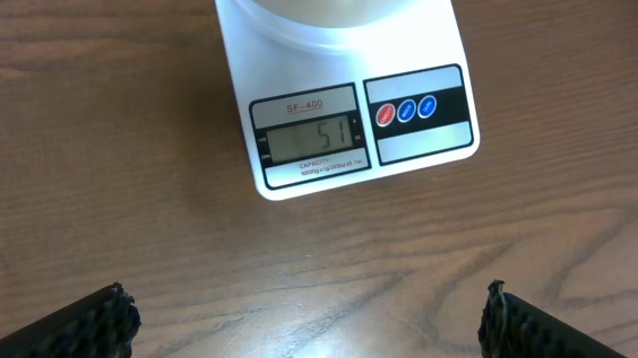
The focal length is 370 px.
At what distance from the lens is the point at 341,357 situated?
0.768ft

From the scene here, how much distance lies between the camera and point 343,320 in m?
0.237

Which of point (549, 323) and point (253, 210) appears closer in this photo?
point (549, 323)

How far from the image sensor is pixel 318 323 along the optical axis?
0.234 m

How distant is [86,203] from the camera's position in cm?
22.2

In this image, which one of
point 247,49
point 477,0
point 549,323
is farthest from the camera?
point 477,0

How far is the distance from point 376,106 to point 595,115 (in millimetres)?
177

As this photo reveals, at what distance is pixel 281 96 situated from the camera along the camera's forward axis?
0.731ft

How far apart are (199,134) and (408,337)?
190mm

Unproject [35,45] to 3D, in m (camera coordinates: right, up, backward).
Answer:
(-0.179, 0.084, -0.227)

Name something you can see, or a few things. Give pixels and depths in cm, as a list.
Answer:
- scale (285, 63): 22.4 cm

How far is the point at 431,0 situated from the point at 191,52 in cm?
16.1

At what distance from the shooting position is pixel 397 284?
0.799ft

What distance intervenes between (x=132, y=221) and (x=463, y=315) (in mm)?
224

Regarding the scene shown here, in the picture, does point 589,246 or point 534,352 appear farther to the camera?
point 589,246

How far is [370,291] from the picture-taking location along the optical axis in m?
0.241

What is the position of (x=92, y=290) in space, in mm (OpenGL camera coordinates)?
(-138, -68, -218)

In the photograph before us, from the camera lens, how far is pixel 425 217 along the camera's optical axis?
0.251 meters
